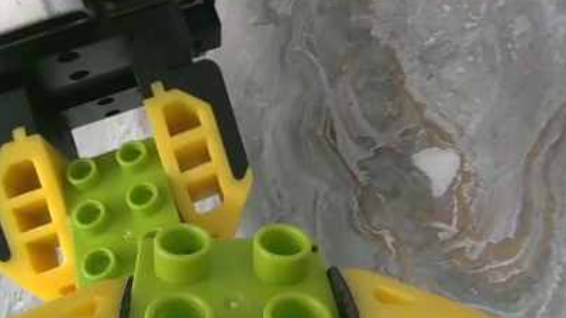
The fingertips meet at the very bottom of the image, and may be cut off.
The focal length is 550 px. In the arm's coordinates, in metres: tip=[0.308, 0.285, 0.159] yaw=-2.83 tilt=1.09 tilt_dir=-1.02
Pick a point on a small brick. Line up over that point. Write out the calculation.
Small brick: pixel (235, 315)
Spot straight below the gripper: (232, 305)
Error right in the image ≈ 0.006 m
Error up in the image ≈ -0.004 m
Image right, in the arm's axes = (cos(yaw), sin(yaw)) = (cos(-2.83), sin(-2.83)) = (-0.952, -0.307)
Image up, in the arm's axes = (-sin(yaw), cos(yaw)) = (0.307, -0.952)
Move = error right × image right + error up × image up = 0.006 × (-0.952, -0.307) + (-0.004) × (0.307, -0.952) = (-0.007, 0.002) m
Goal = tip + move = (0.308, 0.285) + (-0.007, 0.002) = (0.301, 0.287) m
Distance to move = √((-0.007)² + 0.002²) = 0.007 m
Lined up already (within 0.02 m)? 0.007 < 0.02, so yes
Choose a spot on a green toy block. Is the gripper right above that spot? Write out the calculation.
Green toy block: pixel (111, 207)
Spot straight below the gripper: (232, 305)
Error right in the image ≈ -0.055 m
Error up in the image ≈ 0.043 m
Image right, in the arm's axes = (cos(yaw), sin(yaw)) = (cos(-2.83), sin(-2.83)) = (-0.952, -0.307)
Image up, in the arm's axes = (-sin(yaw), cos(yaw)) = (0.307, -0.952)
Move = error right × image right + error up × image up = -0.055 × (-0.952, -0.307) + 0.043 × (0.307, -0.952) = (0.066, -0.024) m
Goal = tip + move = (0.308, 0.285) + (0.066, -0.024) = (0.374, 0.261) m
Distance to move = √(0.066² + (-0.024)²) = 0.070 m
Lined up (within 0.02 m)? 0.070 ≥ 0.02, so no
